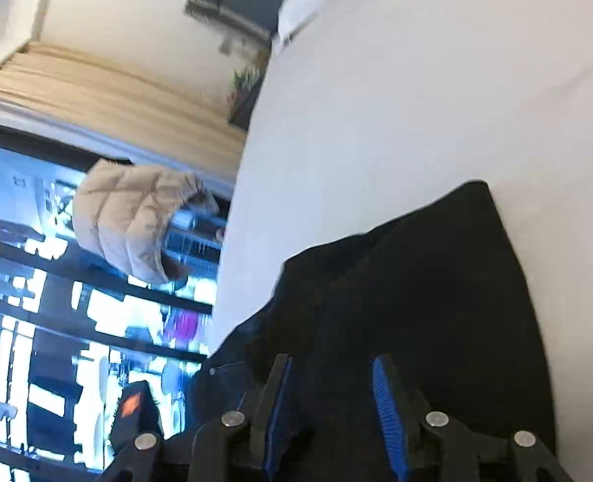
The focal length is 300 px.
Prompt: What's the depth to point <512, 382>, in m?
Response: 0.101 m

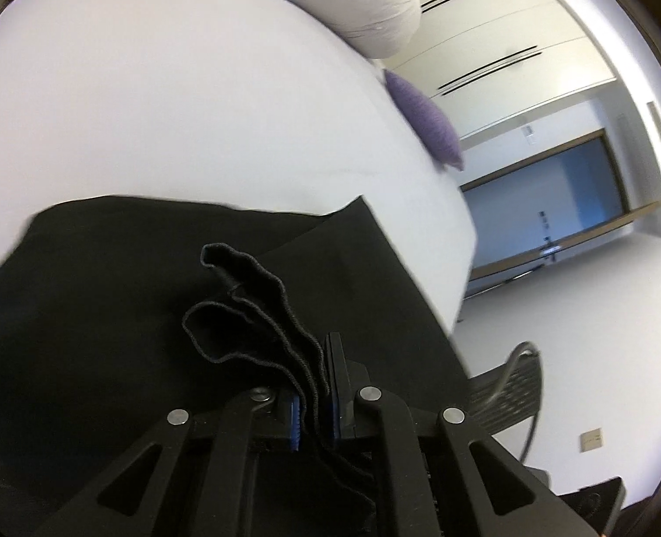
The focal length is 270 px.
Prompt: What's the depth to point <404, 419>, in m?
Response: 0.064 m

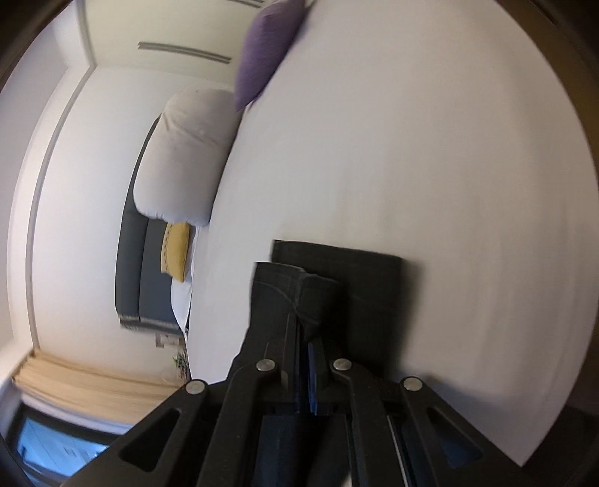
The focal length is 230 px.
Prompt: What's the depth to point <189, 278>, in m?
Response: 1.341 m

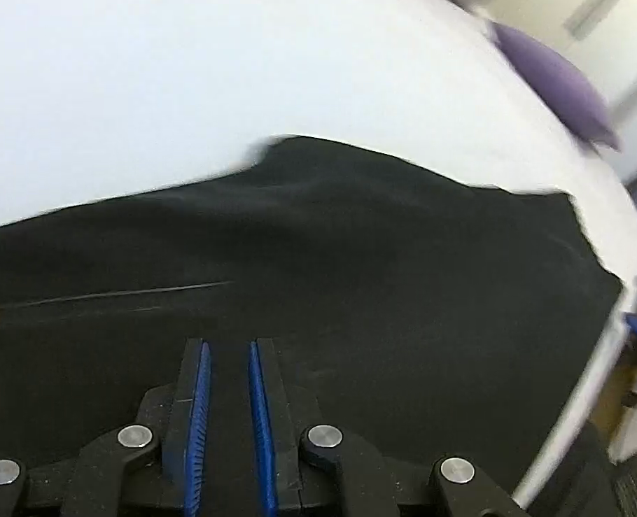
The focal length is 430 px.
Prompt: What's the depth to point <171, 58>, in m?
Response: 0.321 m

